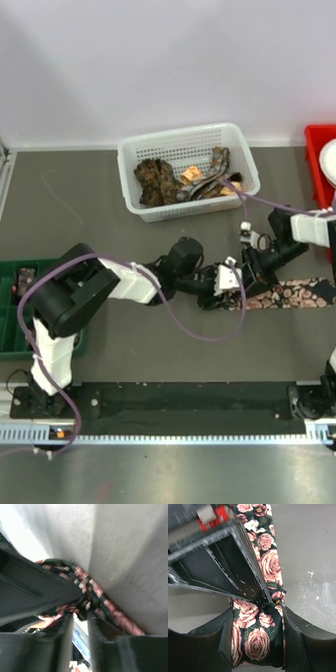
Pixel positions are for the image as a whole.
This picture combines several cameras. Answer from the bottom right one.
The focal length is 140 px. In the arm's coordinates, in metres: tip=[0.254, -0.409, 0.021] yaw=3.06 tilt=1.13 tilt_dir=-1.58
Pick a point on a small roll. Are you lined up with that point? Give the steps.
Small roll: pixel (257, 644)
Spot straight below the gripper: (259, 605)
Offset right in the picture ≈ 0.004 m
Offset up in the picture ≈ -0.035 m
Picture right, in the arm's axes = (cos(yaw), sin(yaw)) = (cos(3.06), sin(3.06)) = (-0.997, 0.082)
Picture up, in the arm's axes = (-sin(yaw), cos(yaw)) = (-0.082, -0.997)
Move = offset right · picture right + offset up · picture up = 0.004 · (-0.997, 0.082) + (-0.035) · (-0.082, -0.997) = (-0.001, 0.035) m
New position = tip + move = (0.254, -0.409) + (-0.001, 0.035) = (0.253, -0.374) m
Length of the move = √((-0.001)² + 0.035²) = 0.035 m
Lined up (within 0.02 m)? 0.035 ≥ 0.02, so no
